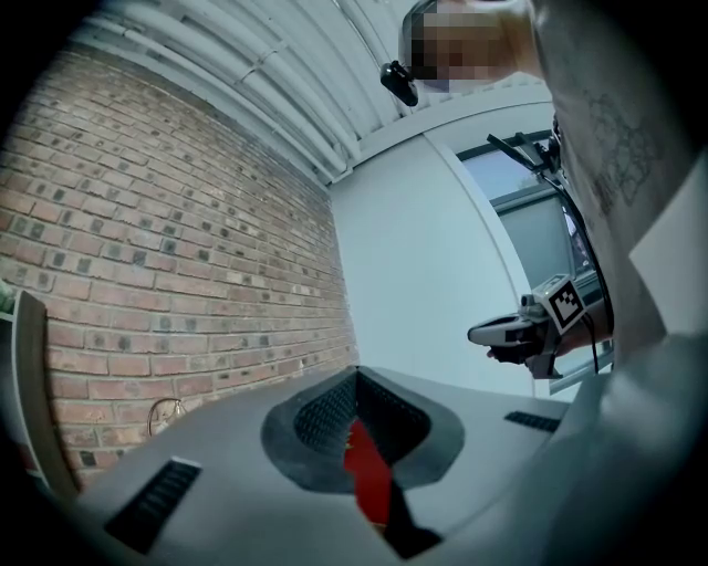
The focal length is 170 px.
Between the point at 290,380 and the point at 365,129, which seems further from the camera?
the point at 365,129

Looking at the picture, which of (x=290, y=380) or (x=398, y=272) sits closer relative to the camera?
(x=290, y=380)

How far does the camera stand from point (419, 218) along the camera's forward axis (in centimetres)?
108.7

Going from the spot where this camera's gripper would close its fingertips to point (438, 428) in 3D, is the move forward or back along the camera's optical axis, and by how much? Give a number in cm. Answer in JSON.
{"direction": "back", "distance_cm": 6.6}

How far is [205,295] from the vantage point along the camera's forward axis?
444 mm

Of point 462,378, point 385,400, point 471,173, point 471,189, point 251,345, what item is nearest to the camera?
point 385,400

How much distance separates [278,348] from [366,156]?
1.679 metres

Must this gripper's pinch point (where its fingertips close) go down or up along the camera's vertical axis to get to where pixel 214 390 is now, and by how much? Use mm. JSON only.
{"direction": "down", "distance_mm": 270}

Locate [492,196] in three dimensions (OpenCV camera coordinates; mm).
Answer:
(1235, -782, 1122)

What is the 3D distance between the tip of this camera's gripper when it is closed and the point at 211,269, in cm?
63.5

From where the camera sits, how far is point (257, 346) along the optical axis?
555mm

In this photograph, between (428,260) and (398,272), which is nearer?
(428,260)

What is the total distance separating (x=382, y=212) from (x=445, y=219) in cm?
47.8

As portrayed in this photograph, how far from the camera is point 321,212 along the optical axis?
51.79 inches

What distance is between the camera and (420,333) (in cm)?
96.9

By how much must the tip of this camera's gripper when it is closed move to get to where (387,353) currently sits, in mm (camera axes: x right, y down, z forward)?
(223, 403, 943)

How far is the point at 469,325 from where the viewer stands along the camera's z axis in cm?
83.5

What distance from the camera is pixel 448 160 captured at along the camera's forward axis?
102.4cm

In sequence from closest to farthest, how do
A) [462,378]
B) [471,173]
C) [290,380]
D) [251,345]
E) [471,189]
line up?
1. [251,345]
2. [290,380]
3. [462,378]
4. [471,189]
5. [471,173]

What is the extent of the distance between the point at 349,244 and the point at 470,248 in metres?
0.888

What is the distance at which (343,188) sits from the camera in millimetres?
1510

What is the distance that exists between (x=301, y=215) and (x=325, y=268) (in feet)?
1.316

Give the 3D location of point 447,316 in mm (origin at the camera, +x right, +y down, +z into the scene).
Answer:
(560, 191, 907)

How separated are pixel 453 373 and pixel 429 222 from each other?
97.0 cm

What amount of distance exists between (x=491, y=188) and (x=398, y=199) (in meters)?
0.921

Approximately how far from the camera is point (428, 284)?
39.15 inches

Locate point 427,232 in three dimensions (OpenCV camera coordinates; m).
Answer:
(0.502, -0.350, 1.046)
